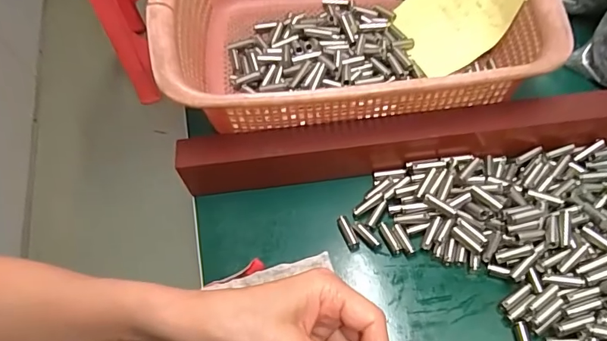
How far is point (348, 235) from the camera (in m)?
0.319
